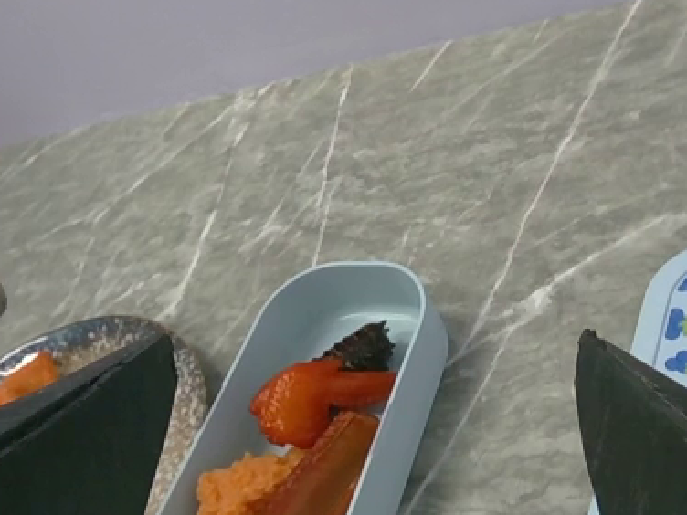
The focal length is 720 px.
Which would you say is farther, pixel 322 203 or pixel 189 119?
pixel 189 119

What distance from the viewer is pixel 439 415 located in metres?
0.353

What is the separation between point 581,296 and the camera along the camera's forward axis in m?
0.359

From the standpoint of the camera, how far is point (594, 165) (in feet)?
1.363

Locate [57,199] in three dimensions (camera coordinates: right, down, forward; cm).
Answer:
(-27.5, -5.5, 71.3)

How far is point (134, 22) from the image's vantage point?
686 mm

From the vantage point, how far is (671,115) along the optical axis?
0.414m

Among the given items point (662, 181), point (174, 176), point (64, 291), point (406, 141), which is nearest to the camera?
point (662, 181)

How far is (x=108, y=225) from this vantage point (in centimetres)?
63.3

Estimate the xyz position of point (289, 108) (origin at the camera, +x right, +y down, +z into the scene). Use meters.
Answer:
(-0.046, -0.128, 0.625)

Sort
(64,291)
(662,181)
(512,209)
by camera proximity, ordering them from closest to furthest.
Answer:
(662,181), (512,209), (64,291)

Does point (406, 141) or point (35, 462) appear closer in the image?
point (35, 462)

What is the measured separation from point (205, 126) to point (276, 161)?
0.129m

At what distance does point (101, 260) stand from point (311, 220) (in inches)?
7.88

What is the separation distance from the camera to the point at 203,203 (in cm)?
58.5

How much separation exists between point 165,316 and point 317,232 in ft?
0.399

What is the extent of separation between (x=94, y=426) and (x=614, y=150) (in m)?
0.373

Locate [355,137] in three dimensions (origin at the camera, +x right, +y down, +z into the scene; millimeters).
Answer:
(10, -91, 551)

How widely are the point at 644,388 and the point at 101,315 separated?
49.6 cm

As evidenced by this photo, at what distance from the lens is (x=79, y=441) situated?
10.9 centimetres

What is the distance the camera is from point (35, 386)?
0.490 m

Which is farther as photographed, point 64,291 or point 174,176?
point 174,176

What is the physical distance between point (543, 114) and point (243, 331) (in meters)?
0.241
